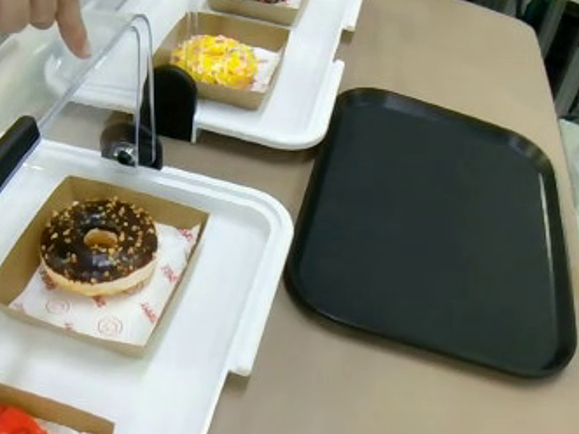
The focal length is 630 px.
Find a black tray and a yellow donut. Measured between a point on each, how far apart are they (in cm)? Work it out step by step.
Black tray: at (432, 245), depth ≈ 55.8 cm
Yellow donut: at (214, 60), depth ≈ 65.5 cm
Gap across the image ≈ 28.6 cm
Depth gap = 65.5 - 55.8 = 9.7 cm
Distance = √(gap across the image² + depth gap²) = √(28.6² + 9.7²) = 30.2 cm
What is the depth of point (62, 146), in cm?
57.6
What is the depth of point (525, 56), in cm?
83.0
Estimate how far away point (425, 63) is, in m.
0.774
